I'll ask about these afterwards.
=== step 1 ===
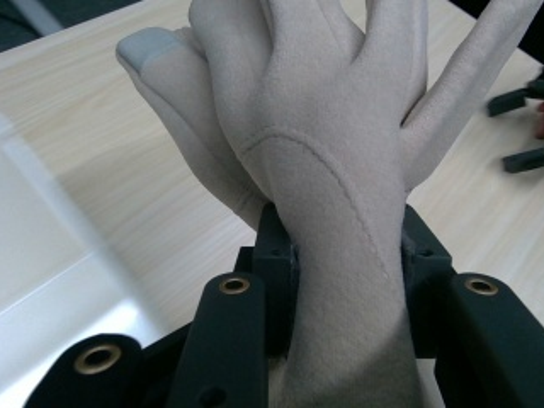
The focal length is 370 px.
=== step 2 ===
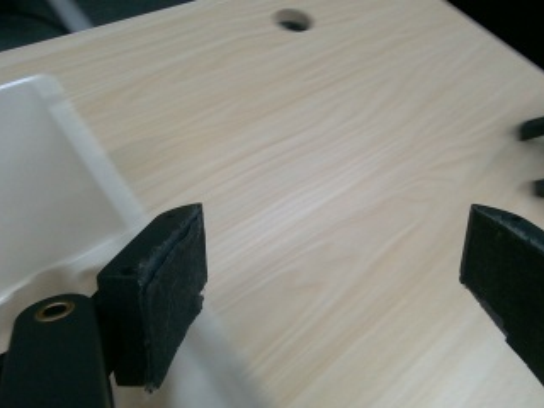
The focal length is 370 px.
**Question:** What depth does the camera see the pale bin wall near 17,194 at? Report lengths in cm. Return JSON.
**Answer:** {"value_cm": 21.2}

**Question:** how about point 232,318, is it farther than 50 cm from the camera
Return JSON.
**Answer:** {"value": false}

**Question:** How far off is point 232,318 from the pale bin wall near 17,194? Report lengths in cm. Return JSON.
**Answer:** {"value_cm": 15.2}

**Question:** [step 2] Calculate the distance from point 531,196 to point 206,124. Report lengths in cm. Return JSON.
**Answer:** {"value_cm": 33.7}

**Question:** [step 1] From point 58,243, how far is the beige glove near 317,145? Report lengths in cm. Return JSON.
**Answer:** {"value_cm": 24.2}

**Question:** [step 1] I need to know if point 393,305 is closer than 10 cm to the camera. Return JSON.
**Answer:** {"value": true}

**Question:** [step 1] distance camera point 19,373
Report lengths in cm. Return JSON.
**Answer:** {"value_cm": 25.6}

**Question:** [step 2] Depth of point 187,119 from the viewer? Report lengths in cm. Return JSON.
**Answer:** {"value_cm": 35.8}

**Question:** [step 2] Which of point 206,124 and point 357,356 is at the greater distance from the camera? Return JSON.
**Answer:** {"value": "point 206,124"}

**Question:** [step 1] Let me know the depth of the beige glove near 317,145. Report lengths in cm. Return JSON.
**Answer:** {"value_cm": 8.4}

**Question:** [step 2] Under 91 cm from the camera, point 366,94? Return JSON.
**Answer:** {"value": true}

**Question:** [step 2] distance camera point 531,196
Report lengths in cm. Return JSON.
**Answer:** {"value_cm": 36.0}

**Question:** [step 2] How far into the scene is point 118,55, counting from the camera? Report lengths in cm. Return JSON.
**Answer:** {"value_cm": 39.1}

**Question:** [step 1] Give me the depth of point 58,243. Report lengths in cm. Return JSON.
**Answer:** {"value_cm": 26.4}

